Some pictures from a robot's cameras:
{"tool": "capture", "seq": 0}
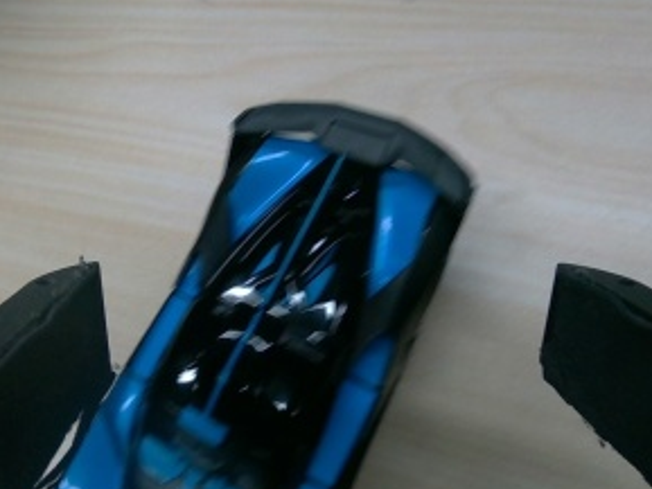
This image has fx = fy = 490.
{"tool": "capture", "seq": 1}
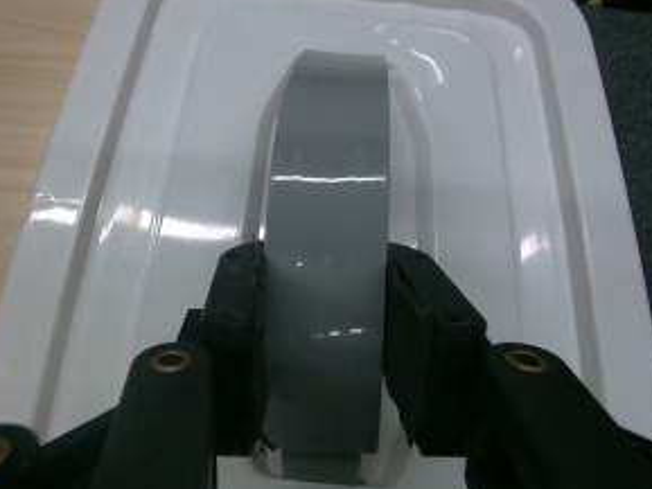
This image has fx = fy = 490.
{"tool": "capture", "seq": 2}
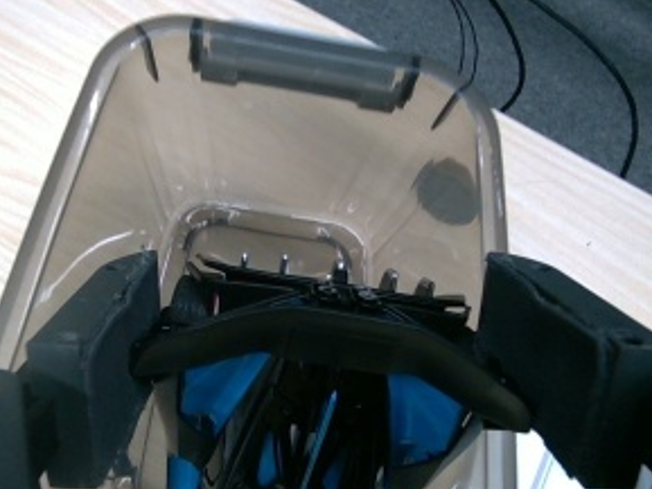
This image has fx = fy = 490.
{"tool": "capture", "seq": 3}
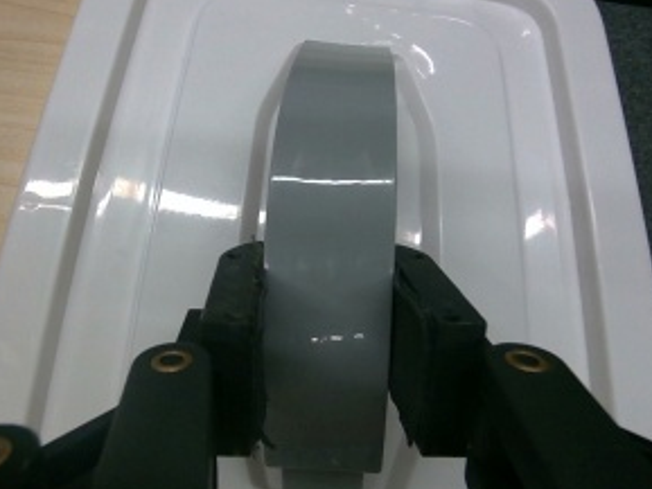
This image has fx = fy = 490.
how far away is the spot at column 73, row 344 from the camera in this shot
Approximately 119 millimeters.
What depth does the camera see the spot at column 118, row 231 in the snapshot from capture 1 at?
About 135 millimeters from the camera.
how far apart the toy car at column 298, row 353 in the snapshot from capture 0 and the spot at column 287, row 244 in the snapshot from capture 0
Around 23 millimeters.
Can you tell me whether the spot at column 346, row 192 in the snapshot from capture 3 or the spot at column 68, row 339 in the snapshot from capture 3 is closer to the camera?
That would be the spot at column 346, row 192 in the snapshot from capture 3.
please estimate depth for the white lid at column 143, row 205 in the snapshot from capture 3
The depth is 131 millimeters.
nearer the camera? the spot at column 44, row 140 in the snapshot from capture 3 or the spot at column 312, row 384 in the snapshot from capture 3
The spot at column 312, row 384 in the snapshot from capture 3 is the nearer one.
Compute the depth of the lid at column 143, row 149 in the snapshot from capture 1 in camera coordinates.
About 146 millimeters.
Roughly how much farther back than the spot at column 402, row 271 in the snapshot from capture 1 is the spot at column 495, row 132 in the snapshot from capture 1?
Close to 75 millimeters.
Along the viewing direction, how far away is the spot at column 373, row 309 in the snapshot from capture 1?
About 89 millimeters.
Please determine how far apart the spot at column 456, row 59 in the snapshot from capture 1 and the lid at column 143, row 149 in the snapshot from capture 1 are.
Roughly 110 millimeters.
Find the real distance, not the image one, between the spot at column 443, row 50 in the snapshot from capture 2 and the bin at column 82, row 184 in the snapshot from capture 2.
About 1219 millimeters, straight-line.
